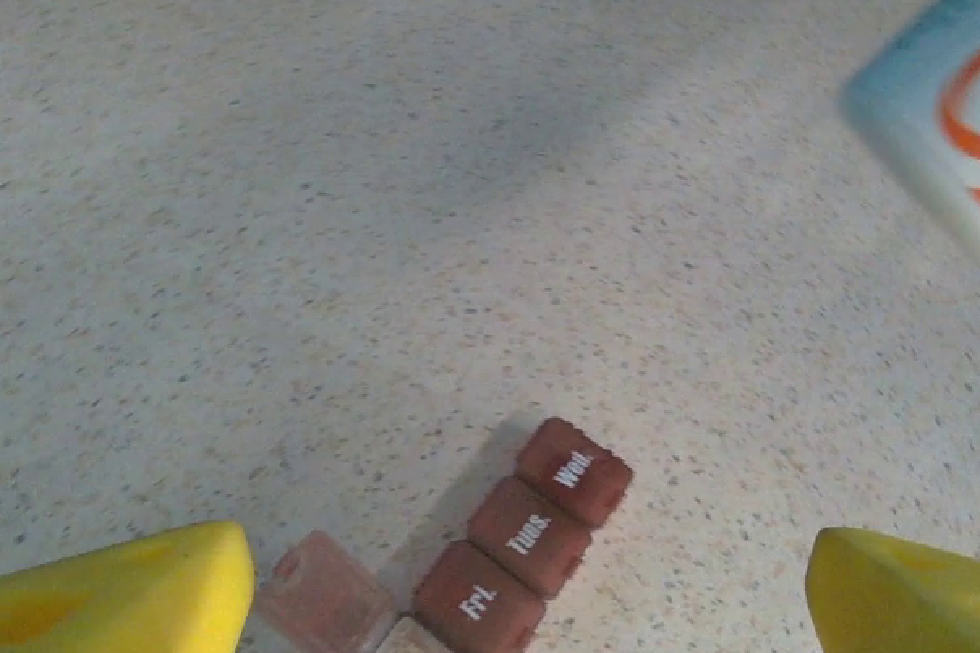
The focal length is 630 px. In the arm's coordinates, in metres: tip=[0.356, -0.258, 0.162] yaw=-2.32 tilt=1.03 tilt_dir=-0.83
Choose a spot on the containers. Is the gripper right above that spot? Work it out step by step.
Containers: at (522, 561)
Where the gripper would land: (476, 641)
Error right in the image ≈ 0.014 m
Error up in the image ≈ 0.026 m
Image right, in the arm's axes = (cos(yaw), sin(yaw)) = (cos(-2.32), sin(-2.32)) = (-0.681, -0.732)
Image up, in the arm's axes = (-sin(yaw), cos(yaw)) = (0.732, -0.681)
Move = error right × image right + error up × image up = 0.014 × (-0.681, -0.732) + 0.026 × (0.732, -0.681) = (0.009, -0.028) m
Goal = tip + move = (0.356, -0.258) + (0.009, -0.028) = (0.365, -0.286) m
Length of the move = √(0.009² + (-0.028)²) = 0.029 m
Lined up (within 0.02 m)? 0.029 ≥ 0.02, so no
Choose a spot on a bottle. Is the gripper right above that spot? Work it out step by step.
Bottle: at (969, 120)
Where the gripper would land: (476, 641)
Error right in the image ≈ 0.056 m
Error up in the image ≈ 0.052 m
Image right, in the arm's axes = (cos(yaw), sin(yaw)) = (cos(-2.32), sin(-2.32)) = (-0.681, -0.732)
Image up, in the arm's axes = (-sin(yaw), cos(yaw)) = (0.732, -0.681)
Move = error right × image right + error up × image up = 0.056 × (-0.681, -0.732) + 0.052 × (0.732, -0.681) = (0.000, -0.076) m
Goal = tip + move = (0.356, -0.258) + (0.000, -0.076) = (0.356, -0.334) m
Length of the move = √(0.000² + (-0.076)²) = 0.076 m
Lined up (within 0.02 m)? 0.076 ≥ 0.02, so no
